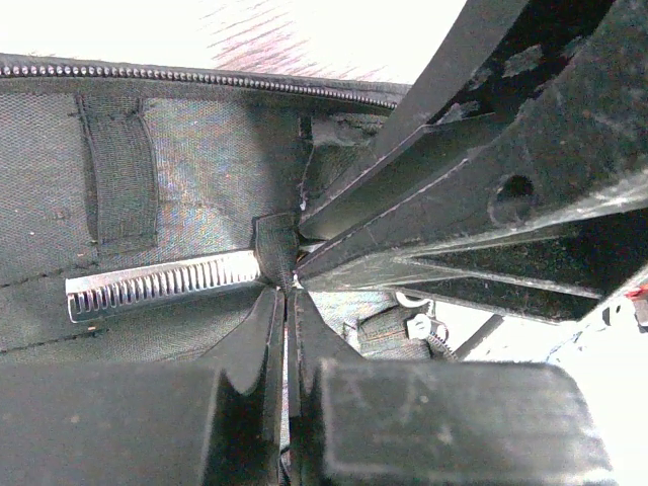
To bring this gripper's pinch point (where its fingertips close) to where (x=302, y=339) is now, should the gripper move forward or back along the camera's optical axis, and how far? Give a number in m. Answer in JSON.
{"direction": "back", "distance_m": 0.053}

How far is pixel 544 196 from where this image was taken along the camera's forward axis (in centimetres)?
7.0

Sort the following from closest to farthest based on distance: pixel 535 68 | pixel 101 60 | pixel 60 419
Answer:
pixel 60 419, pixel 535 68, pixel 101 60

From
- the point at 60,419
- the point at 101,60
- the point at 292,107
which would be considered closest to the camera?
the point at 60,419

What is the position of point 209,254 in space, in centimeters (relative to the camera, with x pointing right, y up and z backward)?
(-3.5, -0.4, -13.2)

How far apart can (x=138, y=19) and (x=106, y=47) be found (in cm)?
1.1

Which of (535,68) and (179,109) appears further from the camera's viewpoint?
(179,109)

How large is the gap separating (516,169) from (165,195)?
0.292 feet

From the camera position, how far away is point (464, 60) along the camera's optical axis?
90 millimetres

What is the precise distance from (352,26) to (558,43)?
8.5 centimetres

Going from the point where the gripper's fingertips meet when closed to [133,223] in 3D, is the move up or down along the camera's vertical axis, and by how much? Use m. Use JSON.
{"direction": "up", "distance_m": 0.024}

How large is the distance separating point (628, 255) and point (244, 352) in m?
0.077

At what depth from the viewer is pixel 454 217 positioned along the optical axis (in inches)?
3.48

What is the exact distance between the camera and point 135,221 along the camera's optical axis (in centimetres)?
11.7

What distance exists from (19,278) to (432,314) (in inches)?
6.50

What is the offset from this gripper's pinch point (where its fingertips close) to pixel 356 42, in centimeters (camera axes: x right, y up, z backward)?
(2.6, 8.9, -0.6)

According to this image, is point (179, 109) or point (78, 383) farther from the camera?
point (179, 109)

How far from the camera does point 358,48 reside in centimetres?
15.5

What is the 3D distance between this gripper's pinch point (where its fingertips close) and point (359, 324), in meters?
0.043

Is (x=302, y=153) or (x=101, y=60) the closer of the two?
(x=101, y=60)

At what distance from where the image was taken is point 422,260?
115 mm

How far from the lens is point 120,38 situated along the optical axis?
110 mm

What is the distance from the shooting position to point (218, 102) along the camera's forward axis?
0.406 ft

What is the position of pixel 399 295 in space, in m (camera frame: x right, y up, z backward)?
(0.031, -0.021, -0.182)

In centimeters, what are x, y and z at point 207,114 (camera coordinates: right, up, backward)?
(-3.3, 3.7, -12.3)

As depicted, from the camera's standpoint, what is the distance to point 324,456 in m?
0.032

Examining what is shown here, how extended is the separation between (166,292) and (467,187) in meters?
0.087
